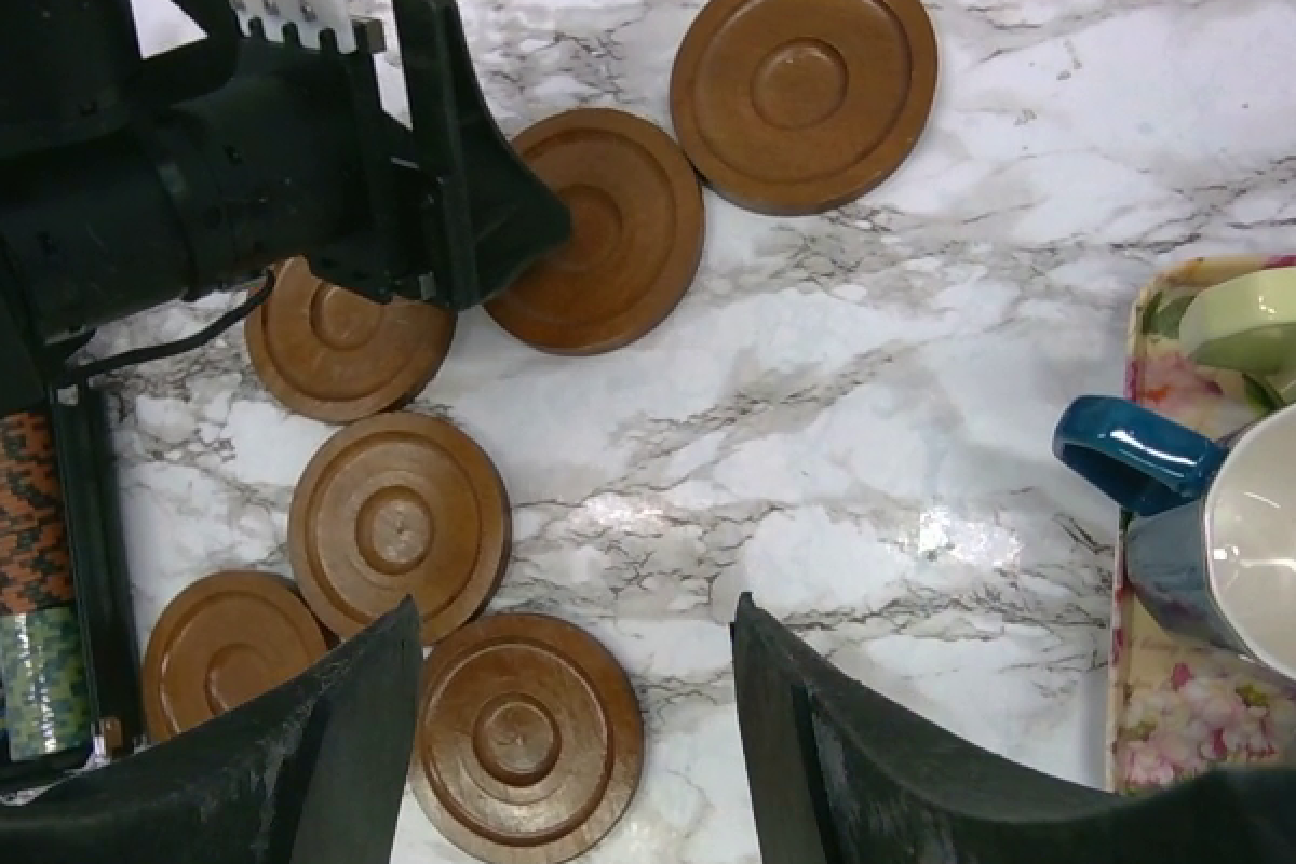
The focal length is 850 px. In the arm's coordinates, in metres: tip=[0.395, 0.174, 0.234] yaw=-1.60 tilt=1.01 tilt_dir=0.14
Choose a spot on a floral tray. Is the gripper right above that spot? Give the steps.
Floral tray: at (1193, 707)
Going straight down, the gripper lands at: (731, 619)
Offset right in the image: about 0.168 m
Offset up in the image: about -0.035 m
Image right, in the arm's axes = (cos(yaw), sin(yaw)) = (cos(-1.60), sin(-1.60)) = (-0.029, -1.000)
Image up, in the arm's axes = (-sin(yaw), cos(yaw)) = (1.000, -0.029)
Move = offset right * image right + offset up * image up = 0.168 * (-0.029, -1.000) + (-0.035) * (1.000, -0.029) = (-0.040, -0.167) m
New position = tip + move = (0.395, 0.174) + (-0.040, -0.167) = (0.355, 0.007) m
Length of the move = sqrt((-0.040)^2 + (-0.167)^2) = 0.172 m
Lined up (within 0.02 m)? 0.172 >= 0.02, so no
